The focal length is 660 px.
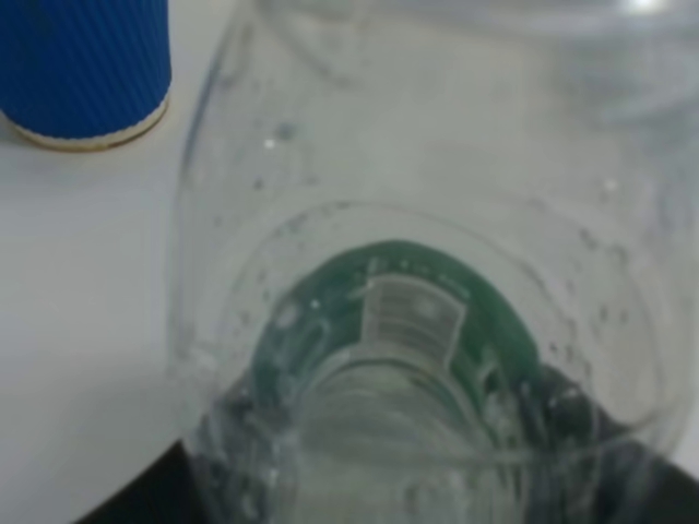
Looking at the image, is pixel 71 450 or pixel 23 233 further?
pixel 23 233

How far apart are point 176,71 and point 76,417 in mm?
136

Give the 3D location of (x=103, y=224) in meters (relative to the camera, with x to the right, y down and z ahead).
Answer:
(-0.068, -0.011, 0.180)

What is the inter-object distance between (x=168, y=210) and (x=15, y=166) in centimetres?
4.5

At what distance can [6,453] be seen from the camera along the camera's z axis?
5.34 inches

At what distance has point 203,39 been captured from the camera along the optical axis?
0.823 ft

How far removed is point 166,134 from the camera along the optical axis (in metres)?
0.21

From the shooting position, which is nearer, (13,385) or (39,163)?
(13,385)

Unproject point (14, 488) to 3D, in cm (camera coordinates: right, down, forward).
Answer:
(-6.7, 4.4, 13.1)

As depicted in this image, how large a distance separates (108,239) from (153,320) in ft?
0.10

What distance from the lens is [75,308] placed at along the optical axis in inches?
6.36

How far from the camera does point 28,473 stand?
0.13m

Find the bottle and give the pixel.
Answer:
[437,274]

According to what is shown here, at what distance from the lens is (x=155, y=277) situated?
17.1 centimetres

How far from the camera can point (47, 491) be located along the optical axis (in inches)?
5.19

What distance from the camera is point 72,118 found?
0.638ft

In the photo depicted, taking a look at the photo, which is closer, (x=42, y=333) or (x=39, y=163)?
(x=42, y=333)

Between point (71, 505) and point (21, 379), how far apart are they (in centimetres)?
3.3
